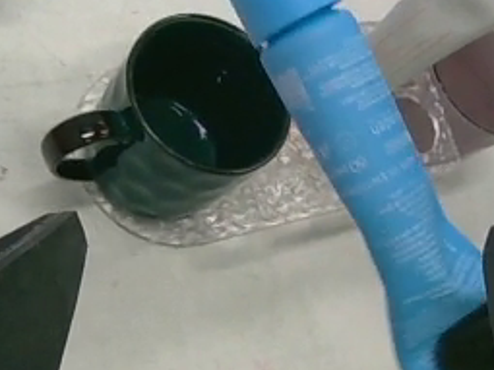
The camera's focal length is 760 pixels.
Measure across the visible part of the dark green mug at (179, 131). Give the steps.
True span ≈ 7.5 cm
Edges: (118, 73), (235, 183)
Span in pixels = √((235 - 118)² + (183 - 73)²) = 161 px
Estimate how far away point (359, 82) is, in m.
0.210
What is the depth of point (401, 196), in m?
0.210
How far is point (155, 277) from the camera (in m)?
0.417
